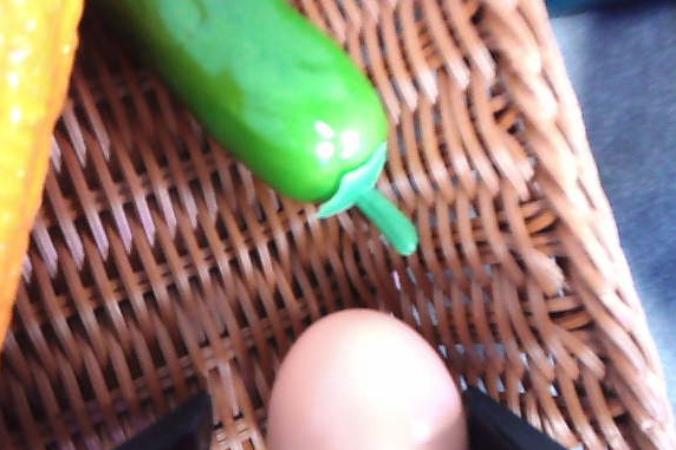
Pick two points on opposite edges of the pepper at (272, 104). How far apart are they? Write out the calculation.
Real size ≈ 3.1 cm
Edge pixels: (228, 149), (335, 42)
Size in pixels = sqrt((335 - 228)^2 + (149 - 42)^2) = 151 px
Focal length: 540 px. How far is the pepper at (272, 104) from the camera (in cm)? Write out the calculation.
Depth = focal length * real size / size in pixels = 540 * 3.1 / 151 = 11.1 cm
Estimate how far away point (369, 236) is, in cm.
13.8
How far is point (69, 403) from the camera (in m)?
0.123
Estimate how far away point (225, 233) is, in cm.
13.6
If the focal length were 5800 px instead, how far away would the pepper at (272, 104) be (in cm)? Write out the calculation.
Depth = focal length * real size / size in pixels = 5800 * 3.1 / 151 = 119.1 cm
